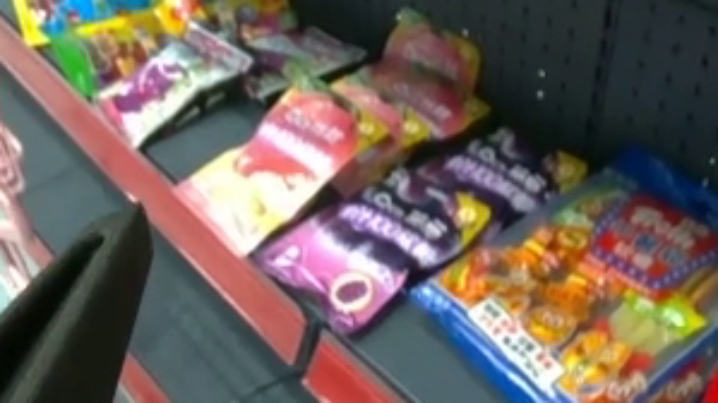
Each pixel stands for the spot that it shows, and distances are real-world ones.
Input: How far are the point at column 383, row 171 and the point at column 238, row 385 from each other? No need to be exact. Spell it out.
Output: Forty-seven centimetres.
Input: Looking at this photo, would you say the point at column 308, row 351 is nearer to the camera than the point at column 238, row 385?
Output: Yes.
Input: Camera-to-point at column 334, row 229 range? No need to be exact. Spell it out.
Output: Sixty centimetres.
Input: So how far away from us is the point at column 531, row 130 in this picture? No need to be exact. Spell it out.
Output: Seventy-three centimetres.
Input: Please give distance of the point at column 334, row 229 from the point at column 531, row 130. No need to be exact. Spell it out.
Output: Twenty-three centimetres.
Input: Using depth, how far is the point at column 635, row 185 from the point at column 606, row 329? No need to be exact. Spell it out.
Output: Fifteen centimetres.
